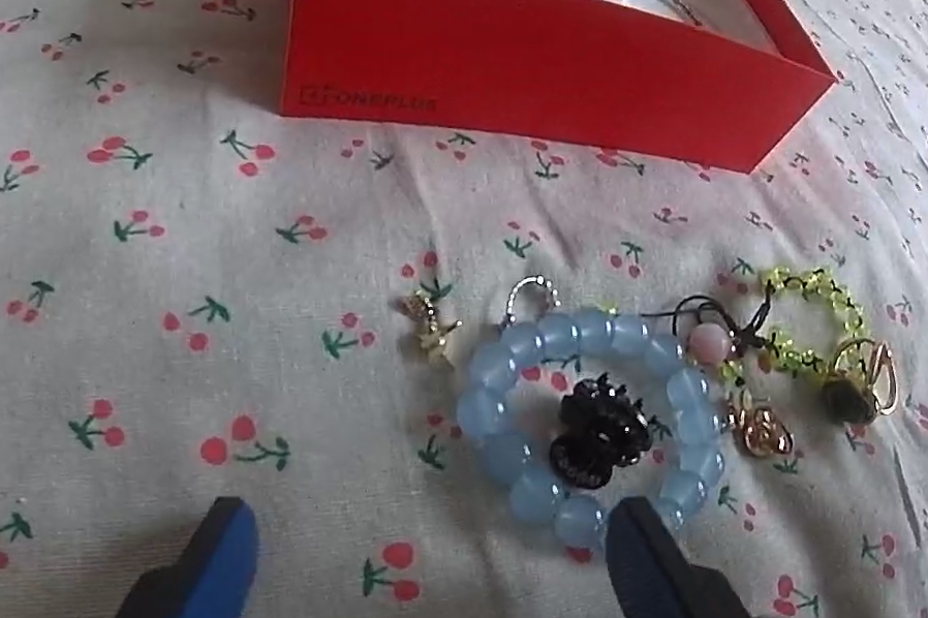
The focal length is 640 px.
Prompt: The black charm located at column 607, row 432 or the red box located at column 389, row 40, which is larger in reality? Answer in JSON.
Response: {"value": "red box"}

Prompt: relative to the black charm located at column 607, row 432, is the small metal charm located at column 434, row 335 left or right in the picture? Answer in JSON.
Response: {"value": "left"}

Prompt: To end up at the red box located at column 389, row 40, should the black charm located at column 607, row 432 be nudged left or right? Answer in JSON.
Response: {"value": "left"}

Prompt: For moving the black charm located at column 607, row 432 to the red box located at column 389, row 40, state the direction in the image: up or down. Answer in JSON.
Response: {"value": "up"}

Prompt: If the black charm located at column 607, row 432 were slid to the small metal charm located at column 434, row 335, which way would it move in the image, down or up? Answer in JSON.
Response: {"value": "up"}

